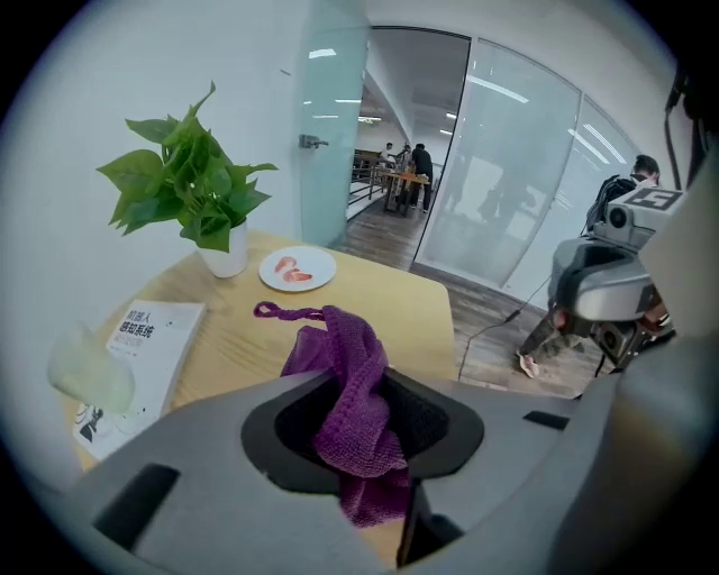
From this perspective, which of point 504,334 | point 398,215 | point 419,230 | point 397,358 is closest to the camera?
point 397,358

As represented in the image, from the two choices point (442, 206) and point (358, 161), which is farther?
point (358, 161)

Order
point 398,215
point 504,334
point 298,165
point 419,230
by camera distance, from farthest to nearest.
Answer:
point 398,215, point 419,230, point 504,334, point 298,165

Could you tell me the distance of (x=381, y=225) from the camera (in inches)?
100.12

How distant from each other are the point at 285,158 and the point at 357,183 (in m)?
3.312

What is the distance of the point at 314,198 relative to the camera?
111.4cm

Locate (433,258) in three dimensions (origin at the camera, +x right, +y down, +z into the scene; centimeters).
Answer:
(81.0, -28.1, 176.3)

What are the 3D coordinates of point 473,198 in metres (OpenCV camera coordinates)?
(1.060, -0.802, 1.298)

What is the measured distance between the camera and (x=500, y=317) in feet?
4.541

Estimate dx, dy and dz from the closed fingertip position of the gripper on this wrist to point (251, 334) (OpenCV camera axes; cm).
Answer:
(-16.1, 1.7, 10.0)

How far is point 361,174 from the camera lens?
140.64 inches

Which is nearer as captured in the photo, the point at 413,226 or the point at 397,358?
the point at 397,358

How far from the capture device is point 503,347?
44.28 inches

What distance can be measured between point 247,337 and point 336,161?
1.469m

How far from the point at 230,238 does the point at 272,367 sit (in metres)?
0.218

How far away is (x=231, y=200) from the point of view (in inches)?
9.02

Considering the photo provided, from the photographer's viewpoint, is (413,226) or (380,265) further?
(413,226)

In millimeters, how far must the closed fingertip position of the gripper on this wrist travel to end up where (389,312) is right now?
179

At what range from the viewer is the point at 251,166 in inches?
9.73

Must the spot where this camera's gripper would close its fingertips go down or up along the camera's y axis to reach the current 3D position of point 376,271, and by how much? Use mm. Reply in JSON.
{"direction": "up", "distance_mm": 83}

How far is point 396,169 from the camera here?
283.2 cm

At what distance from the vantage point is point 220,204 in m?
0.211

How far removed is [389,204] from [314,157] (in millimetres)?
2689

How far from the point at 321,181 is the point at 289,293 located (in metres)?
1.162

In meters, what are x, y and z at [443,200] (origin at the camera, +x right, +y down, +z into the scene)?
(0.788, -0.791, 1.403)

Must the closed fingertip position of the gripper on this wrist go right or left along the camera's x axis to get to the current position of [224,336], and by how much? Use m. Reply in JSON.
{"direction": "left", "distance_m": 0.199}

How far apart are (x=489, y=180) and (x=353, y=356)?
1865 mm
